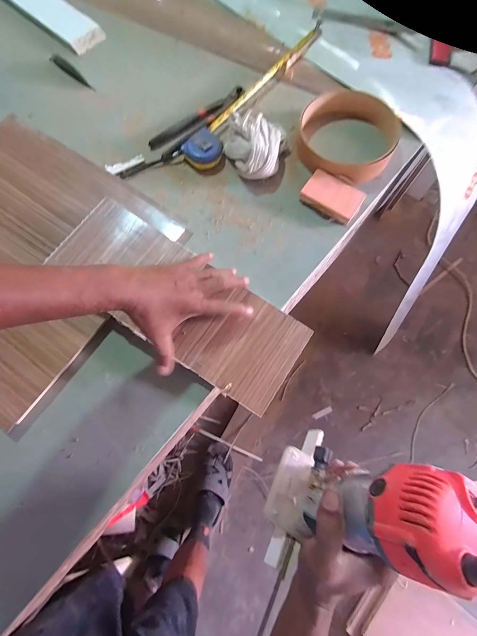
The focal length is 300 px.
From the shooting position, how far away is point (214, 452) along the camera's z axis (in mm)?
1128

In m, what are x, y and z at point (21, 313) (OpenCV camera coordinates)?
(-0.206, -0.004, 0.282)

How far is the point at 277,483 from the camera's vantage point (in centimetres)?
36.9

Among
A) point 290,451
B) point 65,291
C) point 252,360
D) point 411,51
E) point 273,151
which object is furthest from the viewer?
point 411,51

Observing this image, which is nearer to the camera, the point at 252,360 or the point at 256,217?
the point at 252,360

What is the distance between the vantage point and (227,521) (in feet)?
3.68

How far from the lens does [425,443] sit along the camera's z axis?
3.802 feet

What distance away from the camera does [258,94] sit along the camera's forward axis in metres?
0.63

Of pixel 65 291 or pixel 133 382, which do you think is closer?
pixel 65 291

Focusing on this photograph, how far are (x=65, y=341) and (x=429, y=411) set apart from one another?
1.34 m

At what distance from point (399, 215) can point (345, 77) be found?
1.04 m

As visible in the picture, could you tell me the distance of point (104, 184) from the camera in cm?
54.4

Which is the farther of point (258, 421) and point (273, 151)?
point (258, 421)

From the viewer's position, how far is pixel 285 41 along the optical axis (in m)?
0.69

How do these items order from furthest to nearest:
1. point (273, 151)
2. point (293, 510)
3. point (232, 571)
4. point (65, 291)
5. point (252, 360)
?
point (232, 571)
point (273, 151)
point (252, 360)
point (293, 510)
point (65, 291)

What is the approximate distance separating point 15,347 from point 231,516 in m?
1.03

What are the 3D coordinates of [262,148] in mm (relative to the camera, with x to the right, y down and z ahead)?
(42, -296, 518)

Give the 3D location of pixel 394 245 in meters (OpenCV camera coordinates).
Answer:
(0.778, -0.359, 1.482)

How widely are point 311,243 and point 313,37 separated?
1.684 feet

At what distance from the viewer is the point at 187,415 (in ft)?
1.45

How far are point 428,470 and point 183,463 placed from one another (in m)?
1.08

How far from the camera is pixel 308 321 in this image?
1.36 m

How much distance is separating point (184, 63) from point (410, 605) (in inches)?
68.31
